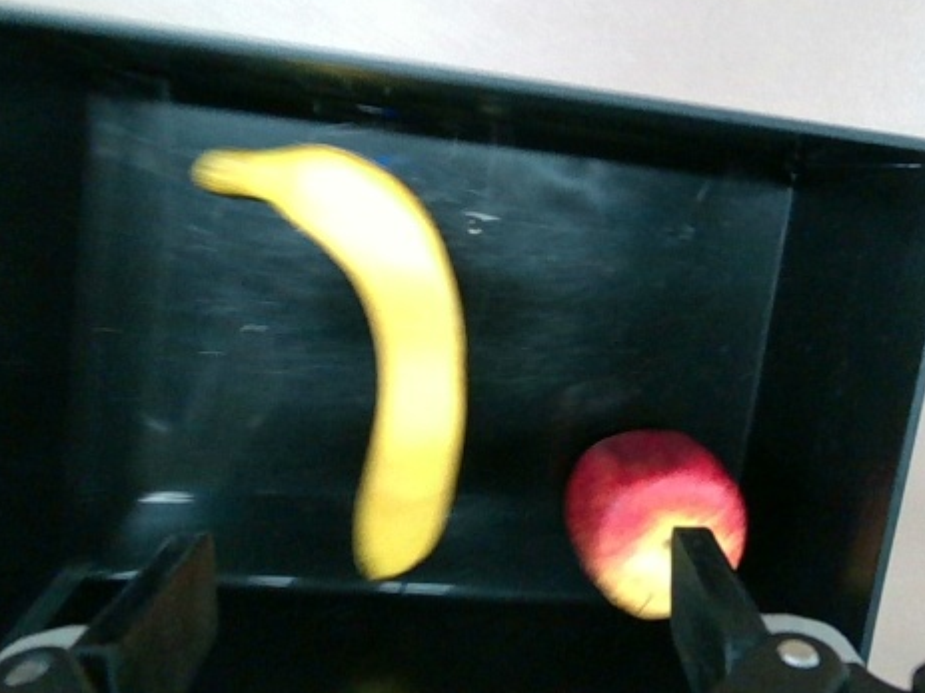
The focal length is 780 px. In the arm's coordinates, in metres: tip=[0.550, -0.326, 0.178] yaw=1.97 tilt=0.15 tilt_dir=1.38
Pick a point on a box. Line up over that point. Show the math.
Box: pixel (448, 88)
Where the gripper would land: (424, 352)
Gap right in the picture ≈ 0.011 m
Gap up in the picture ≈ 0.100 m
Picture right, in the arm's axes = (cos(yaw), sin(yaw)) = (cos(1.97), sin(1.97)) = (-0.389, 0.921)
Picture up, in the arm's axes = (-sin(yaw), cos(yaw)) = (-0.921, -0.389)
Move = gap right * picture right + gap up * picture up = 0.011 * (-0.389, 0.921) + 0.100 * (-0.921, -0.389) = (-0.096, -0.029) m
Target = tip + move = (0.550, -0.326) + (-0.096, -0.029) = (0.454, -0.355) m
Distance to move = sqrt((-0.096)^2 + (-0.029)^2) = 0.100 m
Lined up already (within 0.02 m)? 0.100 >= 0.02, so no
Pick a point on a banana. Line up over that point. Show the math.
Banana: pixel (400, 346)
Where the gripper would land: (424, 352)
Gap right in the picture ≈ -0.009 m
Gap up in the picture ≈ 0.003 m
Picture right, in the arm's axes = (cos(yaw), sin(yaw)) = (cos(1.97), sin(1.97)) = (-0.389, 0.921)
Picture up, in the arm's axes = (-sin(yaw), cos(yaw)) = (-0.921, -0.389)
Move = gap right * picture right + gap up * picture up = -0.009 * (-0.389, 0.921) + 0.003 * (-0.921, -0.389) = (0.001, -0.009) m
Target = tip + move = (0.550, -0.326) + (0.001, -0.009) = (0.551, -0.335) m
Distance to move = sqrt(0.001^2 + (-0.009)^2) = 0.009 m
Lined up already (within 0.02 m)? 0.009 < 0.02, so yes
